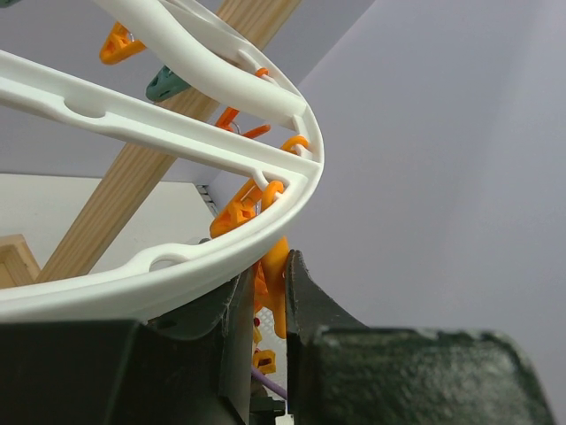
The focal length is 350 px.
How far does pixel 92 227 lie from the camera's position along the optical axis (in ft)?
1.226

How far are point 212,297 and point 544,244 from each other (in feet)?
2.406

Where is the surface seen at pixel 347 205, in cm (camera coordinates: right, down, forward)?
(15.6, -2.5, 82.6)

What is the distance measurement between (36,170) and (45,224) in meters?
0.120

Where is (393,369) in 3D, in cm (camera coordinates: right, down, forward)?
(1.0, 1.4, 3.1)

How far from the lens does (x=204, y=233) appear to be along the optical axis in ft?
2.904

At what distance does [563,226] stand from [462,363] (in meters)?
0.760

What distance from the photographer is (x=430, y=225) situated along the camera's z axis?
729 millimetres

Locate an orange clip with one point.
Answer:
(271, 285)

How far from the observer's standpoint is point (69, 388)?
0.098 ft

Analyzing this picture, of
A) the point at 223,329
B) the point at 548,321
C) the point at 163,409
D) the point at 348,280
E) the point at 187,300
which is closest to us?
the point at 163,409

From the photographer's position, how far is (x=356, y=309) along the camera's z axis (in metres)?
0.819

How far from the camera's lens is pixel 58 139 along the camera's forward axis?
614 millimetres

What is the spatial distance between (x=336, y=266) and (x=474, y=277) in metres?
0.296

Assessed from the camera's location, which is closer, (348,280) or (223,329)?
(223,329)

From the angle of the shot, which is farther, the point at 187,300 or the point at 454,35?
the point at 454,35

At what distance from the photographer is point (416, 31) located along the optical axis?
73.4cm

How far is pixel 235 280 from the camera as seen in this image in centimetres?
10.6
